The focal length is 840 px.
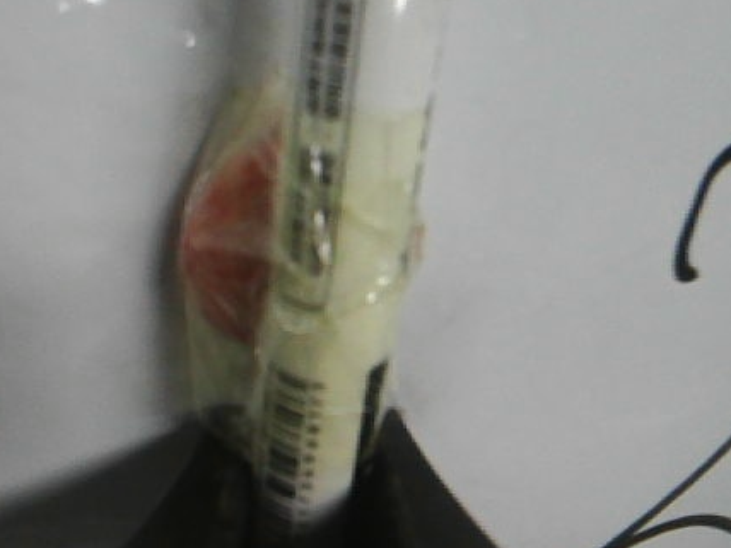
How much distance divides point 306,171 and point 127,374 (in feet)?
0.141

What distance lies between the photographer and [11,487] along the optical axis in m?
0.109

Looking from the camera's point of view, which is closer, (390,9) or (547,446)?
(390,9)

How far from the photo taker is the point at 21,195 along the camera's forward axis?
93 mm

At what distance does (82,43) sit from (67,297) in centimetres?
3.1

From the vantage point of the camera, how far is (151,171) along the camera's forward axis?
0.098 m

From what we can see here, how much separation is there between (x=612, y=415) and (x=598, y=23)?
64mm

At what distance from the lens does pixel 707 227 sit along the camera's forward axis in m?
0.133

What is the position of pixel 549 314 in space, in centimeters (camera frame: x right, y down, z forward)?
(2.7, 0.6, 12.9)

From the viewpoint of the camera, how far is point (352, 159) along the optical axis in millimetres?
81

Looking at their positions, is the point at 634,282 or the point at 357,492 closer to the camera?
the point at 357,492

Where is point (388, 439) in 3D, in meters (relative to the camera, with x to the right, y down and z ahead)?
(0.003, 0.020, 0.106)

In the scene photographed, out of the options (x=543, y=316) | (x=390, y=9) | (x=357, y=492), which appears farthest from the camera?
(x=543, y=316)

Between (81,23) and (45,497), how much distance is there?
0.063 meters

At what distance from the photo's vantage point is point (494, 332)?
126mm

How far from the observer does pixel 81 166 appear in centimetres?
9.4

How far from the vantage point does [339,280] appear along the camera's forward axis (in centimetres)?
8.5

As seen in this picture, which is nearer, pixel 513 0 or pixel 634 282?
pixel 513 0

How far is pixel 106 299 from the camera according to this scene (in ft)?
0.337

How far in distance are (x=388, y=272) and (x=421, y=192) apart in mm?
28

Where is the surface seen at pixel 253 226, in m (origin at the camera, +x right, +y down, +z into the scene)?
(-0.012, -0.005, 0.090)

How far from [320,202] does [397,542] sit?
0.034 m

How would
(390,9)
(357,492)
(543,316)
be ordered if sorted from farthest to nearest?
1. (543,316)
2. (357,492)
3. (390,9)
